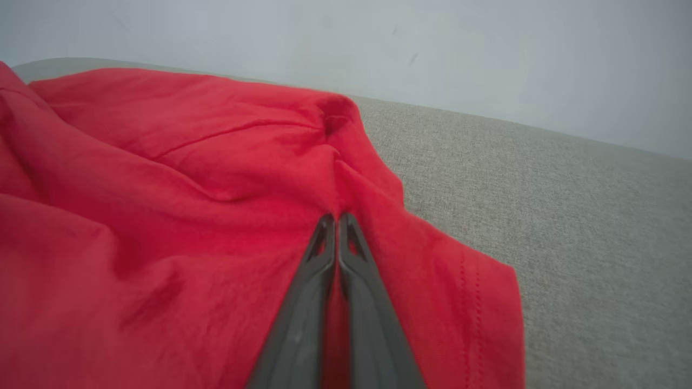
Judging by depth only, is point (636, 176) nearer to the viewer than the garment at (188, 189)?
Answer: Nope
